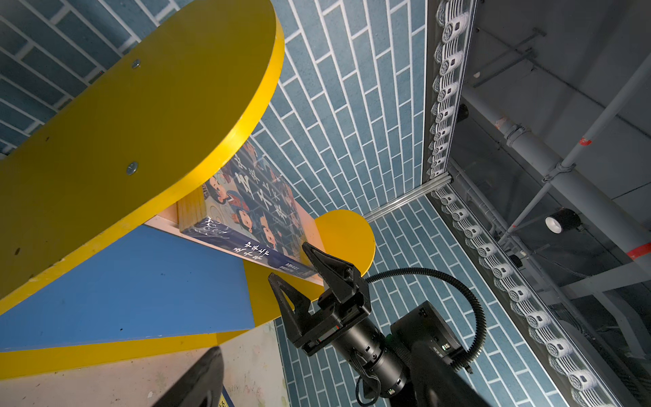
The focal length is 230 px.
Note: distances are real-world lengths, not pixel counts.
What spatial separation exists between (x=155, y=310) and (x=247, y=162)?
31.4cm

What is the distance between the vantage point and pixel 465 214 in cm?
91.4

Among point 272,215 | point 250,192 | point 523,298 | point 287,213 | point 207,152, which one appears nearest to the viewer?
point 207,152

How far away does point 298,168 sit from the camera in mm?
701

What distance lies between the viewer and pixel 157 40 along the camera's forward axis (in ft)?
0.73

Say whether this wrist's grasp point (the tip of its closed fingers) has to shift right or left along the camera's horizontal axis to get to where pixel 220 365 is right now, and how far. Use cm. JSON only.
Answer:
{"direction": "left", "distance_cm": 3.5}

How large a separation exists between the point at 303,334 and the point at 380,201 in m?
0.83

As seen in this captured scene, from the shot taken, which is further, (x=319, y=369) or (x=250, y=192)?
(x=319, y=369)

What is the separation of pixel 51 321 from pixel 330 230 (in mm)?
522

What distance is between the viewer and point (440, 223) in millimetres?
937

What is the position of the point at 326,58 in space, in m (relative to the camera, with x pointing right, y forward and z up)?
(0.020, 0.479, 0.322)

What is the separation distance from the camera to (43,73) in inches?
14.59

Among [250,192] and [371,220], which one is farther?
[371,220]

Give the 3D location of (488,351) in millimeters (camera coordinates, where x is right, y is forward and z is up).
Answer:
(558, 739, -389)

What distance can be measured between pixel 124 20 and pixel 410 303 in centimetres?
102.1

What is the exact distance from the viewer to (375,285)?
3.119 feet

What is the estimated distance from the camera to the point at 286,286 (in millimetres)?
295

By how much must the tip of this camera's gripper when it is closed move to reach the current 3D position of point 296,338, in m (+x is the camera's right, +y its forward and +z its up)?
(-0.021, 0.160, -0.070)

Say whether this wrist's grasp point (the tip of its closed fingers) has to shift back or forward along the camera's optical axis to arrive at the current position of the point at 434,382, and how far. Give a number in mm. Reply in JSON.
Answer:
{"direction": "back", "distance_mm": 19}

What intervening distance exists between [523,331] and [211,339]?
37.73 inches

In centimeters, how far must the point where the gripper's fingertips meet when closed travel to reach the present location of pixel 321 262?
15.5

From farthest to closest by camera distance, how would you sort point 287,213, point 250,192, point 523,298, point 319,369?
point 319,369 → point 523,298 → point 287,213 → point 250,192

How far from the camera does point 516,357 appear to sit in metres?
0.71

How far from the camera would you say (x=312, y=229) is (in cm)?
55.9

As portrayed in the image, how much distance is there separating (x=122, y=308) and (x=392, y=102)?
27.92 inches

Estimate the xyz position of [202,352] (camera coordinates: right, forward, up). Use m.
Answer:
(-0.310, 0.619, -0.327)

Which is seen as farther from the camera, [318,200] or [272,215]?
[318,200]
